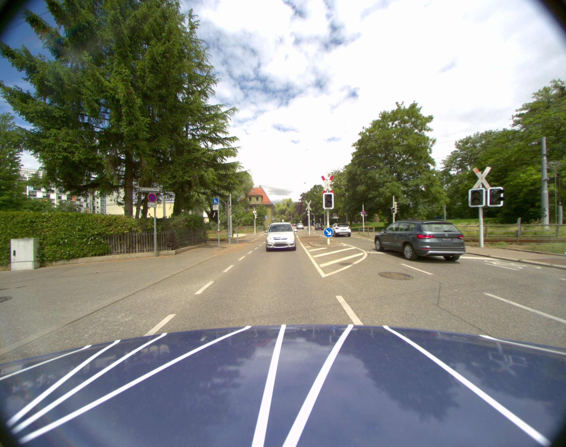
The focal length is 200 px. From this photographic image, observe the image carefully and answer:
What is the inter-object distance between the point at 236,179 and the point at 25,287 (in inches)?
439

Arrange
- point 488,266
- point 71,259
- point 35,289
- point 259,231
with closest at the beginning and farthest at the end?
point 35,289 < point 488,266 < point 71,259 < point 259,231

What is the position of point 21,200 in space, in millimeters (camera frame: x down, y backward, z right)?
(-3859, -29876, -39443)

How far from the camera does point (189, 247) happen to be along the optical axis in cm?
1147

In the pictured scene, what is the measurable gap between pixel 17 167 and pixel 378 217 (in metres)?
77.2

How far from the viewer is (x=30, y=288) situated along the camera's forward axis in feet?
18.8

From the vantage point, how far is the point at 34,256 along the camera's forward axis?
24.9 ft

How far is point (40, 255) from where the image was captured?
7799mm

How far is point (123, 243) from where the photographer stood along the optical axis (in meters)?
8.95

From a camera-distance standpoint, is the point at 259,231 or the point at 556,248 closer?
the point at 556,248

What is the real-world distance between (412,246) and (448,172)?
222 ft

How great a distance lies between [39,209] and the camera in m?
58.0

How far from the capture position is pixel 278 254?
1056 centimetres

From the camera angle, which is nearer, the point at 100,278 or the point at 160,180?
the point at 100,278

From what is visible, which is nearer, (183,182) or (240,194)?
(183,182)

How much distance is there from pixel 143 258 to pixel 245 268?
539 cm

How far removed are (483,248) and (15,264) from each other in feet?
68.7

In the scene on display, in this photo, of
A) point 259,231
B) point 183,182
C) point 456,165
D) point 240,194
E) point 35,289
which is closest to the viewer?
point 35,289

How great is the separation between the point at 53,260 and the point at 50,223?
1.48 meters

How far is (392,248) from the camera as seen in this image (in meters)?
8.84

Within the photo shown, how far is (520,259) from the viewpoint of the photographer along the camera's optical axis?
7973 millimetres

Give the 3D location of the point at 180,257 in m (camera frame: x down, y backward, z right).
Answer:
(1.57, -9.70, -5.07)

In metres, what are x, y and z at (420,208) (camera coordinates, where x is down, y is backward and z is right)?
(-2.15, -25.53, 17.53)
